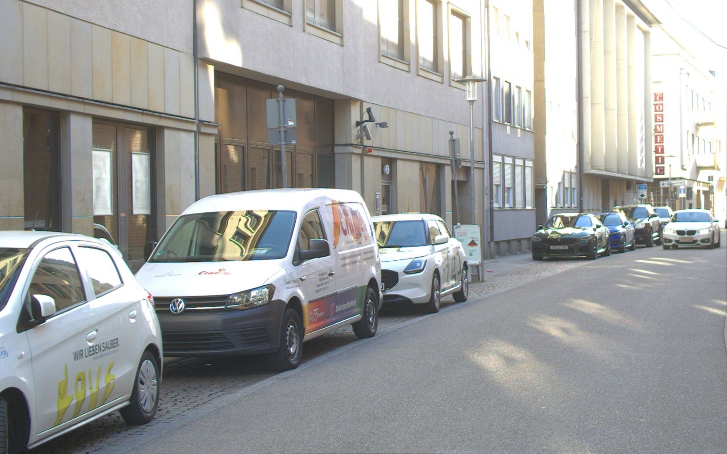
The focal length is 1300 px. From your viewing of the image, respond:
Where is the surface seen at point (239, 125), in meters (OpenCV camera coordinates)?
(-2.08, -1.64, 22.22)

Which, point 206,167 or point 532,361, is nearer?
point 532,361

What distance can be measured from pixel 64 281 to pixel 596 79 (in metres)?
47.8

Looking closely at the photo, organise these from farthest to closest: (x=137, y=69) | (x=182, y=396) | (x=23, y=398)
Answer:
(x=137, y=69) > (x=182, y=396) > (x=23, y=398)

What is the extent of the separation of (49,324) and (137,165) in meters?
9.97

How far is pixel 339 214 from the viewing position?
568 inches

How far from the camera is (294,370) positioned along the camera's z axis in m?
12.5

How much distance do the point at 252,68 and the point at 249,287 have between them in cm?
1001

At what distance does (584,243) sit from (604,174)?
69.5 ft

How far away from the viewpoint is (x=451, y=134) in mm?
34042

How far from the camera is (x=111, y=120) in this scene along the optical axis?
17.0 metres

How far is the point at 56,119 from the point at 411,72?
16.1m

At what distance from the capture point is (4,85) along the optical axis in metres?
14.0

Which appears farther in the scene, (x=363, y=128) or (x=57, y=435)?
(x=363, y=128)

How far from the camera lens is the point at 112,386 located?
28.7 ft

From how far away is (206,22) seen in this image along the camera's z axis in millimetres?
19921

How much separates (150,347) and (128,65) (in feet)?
27.5

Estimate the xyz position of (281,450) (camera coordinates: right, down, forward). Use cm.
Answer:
(-52, 147, 838)

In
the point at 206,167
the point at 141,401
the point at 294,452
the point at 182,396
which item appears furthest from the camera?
the point at 206,167

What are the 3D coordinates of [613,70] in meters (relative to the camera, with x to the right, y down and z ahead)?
(11.30, -6.74, 58.12)

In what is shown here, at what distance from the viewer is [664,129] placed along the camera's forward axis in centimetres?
7431

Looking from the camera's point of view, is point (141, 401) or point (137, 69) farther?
point (137, 69)

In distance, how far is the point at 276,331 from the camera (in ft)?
39.6
